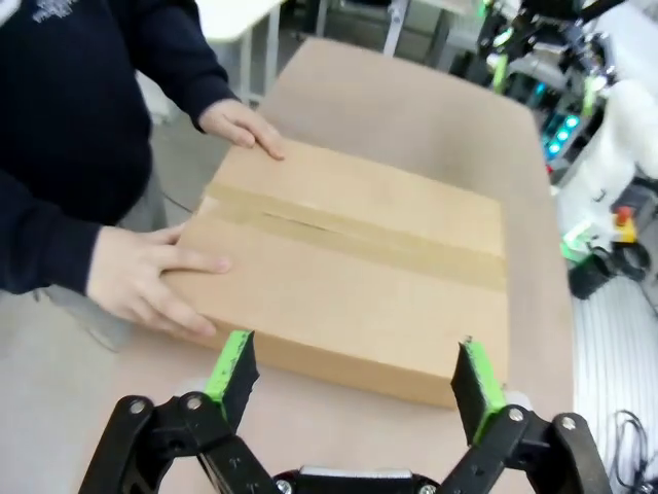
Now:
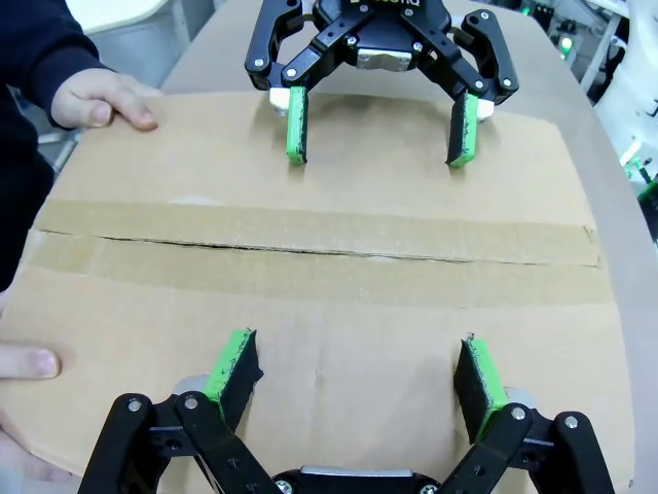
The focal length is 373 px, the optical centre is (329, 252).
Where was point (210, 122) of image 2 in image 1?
[314, 164]
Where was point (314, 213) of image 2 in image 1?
[364, 223]
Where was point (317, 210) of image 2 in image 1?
[366, 222]
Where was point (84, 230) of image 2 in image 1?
[244, 204]
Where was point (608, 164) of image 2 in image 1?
[546, 230]
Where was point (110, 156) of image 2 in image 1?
[256, 168]
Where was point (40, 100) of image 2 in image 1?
[190, 110]
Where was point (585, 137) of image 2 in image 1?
[535, 210]
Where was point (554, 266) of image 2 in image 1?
[476, 271]
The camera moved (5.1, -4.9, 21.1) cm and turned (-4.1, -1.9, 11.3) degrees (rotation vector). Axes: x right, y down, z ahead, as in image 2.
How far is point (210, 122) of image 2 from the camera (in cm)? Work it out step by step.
Same point in image 1: (314, 164)
Lens distortion: too large to triangulate
Depth by eye: about 22.8 cm
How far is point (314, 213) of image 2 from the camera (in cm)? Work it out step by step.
Same point in image 1: (364, 223)
Lens distortion: small
With the camera's turn undone = (364, 223) rotated by (4.1, 1.9, -11.3) degrees = (368, 188)
Parallax in x = 368 - 314 = 54 px
Pixels from centre = 368 - 329 = 39 px
Depth = (focal length * move right - pixels from centre * move ahead) / parallax = (373 * 5.1 - 39 * 21.1) / 54 = (1902.3 - 822.9) / 54 = 1079.4 / 54 = 20.0 cm
